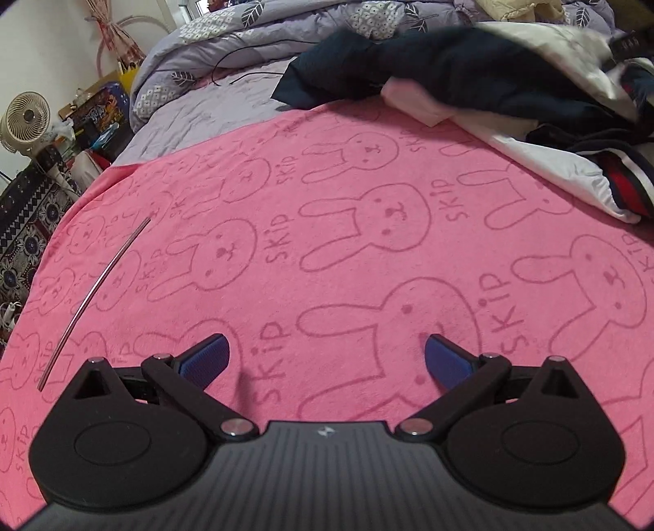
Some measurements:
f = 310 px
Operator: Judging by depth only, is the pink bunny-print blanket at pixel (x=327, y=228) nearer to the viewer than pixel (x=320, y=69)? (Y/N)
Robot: Y
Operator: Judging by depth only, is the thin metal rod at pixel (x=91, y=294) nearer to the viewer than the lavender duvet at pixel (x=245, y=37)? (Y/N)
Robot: Y
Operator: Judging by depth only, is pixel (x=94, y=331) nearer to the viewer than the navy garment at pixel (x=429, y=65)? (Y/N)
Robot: Y
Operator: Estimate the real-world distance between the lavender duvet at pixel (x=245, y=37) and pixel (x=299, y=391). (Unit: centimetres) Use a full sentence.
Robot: The 3D distance between the lavender duvet at pixel (x=245, y=37) and pixel (x=299, y=391) comes to 92.1 cm.
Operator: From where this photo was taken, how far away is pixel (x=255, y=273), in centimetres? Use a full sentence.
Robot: Looking through the camera, pixel (x=255, y=273) is about 21.3 cm away.
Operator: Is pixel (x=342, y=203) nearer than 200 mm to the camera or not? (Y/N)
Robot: N
